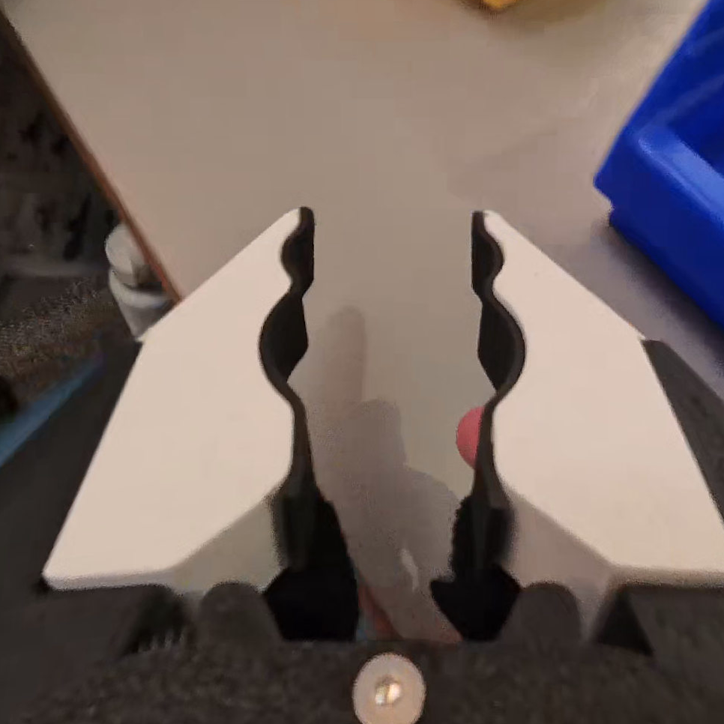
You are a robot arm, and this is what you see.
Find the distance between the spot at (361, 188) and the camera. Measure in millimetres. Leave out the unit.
212
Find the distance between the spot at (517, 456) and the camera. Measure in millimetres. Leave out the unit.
76
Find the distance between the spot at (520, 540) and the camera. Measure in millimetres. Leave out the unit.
72
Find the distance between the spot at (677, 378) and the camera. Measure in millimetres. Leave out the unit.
85
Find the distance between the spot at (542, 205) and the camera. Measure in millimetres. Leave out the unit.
219
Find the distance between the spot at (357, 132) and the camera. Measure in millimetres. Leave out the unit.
222
